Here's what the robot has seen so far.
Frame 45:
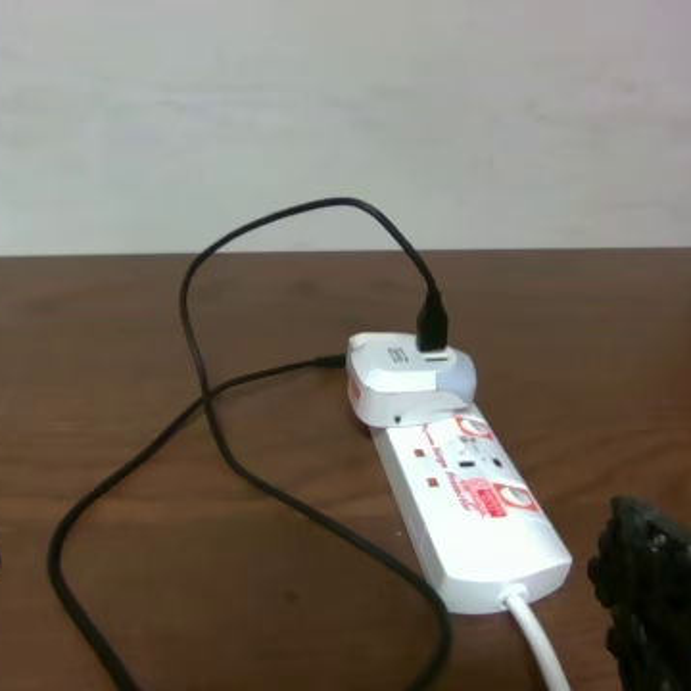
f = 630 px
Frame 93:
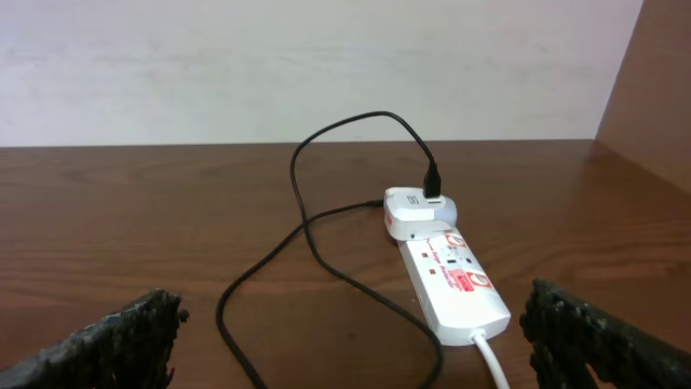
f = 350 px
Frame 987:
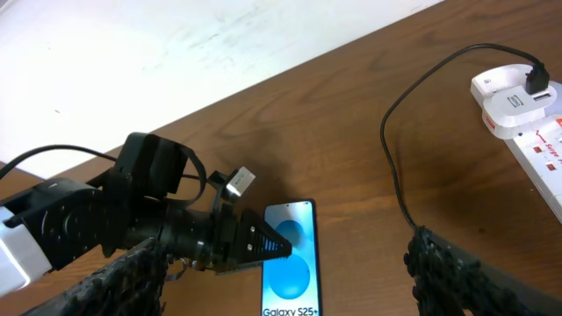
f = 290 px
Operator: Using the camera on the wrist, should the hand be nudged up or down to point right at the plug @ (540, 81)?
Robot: Up
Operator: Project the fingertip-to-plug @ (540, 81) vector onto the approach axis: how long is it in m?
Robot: 0.220 m
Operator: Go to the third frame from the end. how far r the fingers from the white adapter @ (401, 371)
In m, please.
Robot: 0.257 m
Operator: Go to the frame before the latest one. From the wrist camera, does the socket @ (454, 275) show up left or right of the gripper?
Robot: Right
